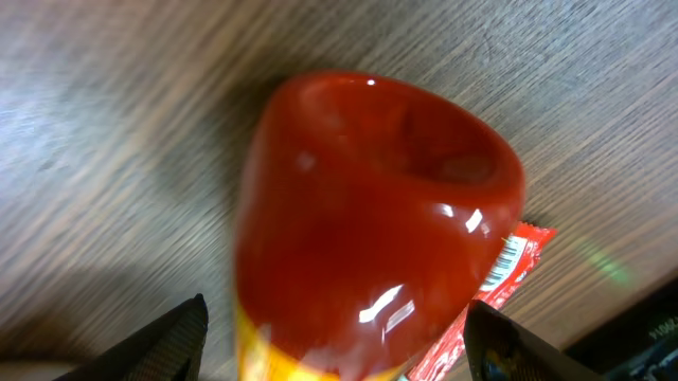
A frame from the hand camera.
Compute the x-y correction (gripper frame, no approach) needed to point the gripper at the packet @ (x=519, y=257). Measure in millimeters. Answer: right 89 mm and down 28 mm
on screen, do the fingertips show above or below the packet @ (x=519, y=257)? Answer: below
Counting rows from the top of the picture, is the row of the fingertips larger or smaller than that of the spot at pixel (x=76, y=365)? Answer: smaller
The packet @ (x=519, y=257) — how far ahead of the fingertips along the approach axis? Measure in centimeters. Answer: 6.6 cm
